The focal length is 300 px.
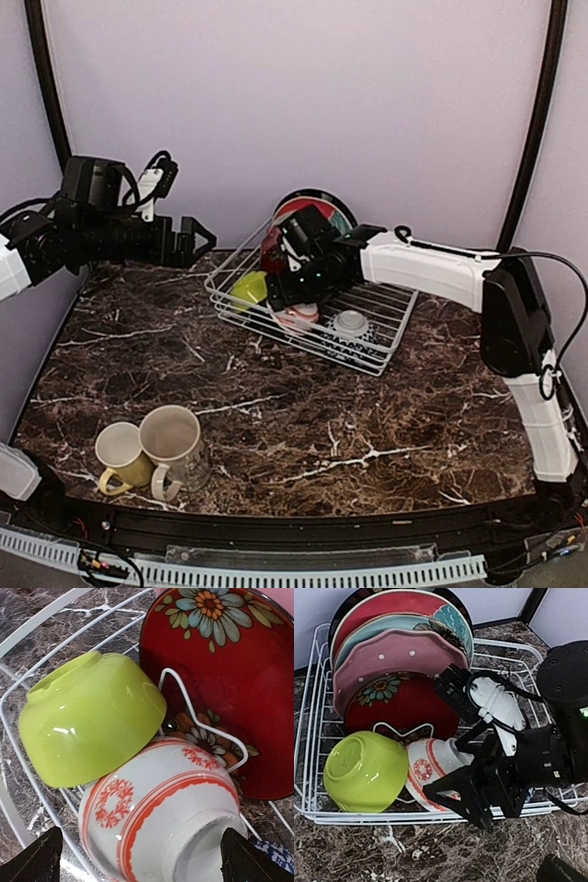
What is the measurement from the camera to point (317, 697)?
0.435m

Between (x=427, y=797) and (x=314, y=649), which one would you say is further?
(x=314, y=649)

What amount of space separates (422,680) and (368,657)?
77 mm

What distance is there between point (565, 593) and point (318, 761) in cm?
77.3

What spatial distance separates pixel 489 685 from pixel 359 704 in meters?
0.189

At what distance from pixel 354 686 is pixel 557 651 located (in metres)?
0.276

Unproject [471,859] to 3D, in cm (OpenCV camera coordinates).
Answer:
(4.7, 18.0, 40.5)

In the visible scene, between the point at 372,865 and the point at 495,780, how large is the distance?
0.222m

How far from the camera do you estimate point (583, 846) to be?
46.3 centimetres

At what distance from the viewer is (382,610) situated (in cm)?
35.9

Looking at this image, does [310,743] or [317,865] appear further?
[310,743]

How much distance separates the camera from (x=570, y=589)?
723mm

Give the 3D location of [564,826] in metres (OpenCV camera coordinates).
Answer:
(0.217, 0.160, 0.475)

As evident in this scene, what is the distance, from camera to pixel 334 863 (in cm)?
34.9

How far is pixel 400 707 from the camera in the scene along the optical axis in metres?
0.392

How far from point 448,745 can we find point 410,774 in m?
0.058

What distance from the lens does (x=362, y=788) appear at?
31.2 centimetres

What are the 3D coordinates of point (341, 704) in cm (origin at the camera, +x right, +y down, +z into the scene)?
(-13.8, -4.2, 39.5)

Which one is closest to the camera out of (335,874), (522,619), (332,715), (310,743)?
(335,874)

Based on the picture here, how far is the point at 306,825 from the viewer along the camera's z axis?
1.196ft

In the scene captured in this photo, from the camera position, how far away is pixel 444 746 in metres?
0.362

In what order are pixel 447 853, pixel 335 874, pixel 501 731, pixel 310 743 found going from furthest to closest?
1. pixel 310 743
2. pixel 447 853
3. pixel 335 874
4. pixel 501 731

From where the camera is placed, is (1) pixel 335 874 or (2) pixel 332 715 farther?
(2) pixel 332 715
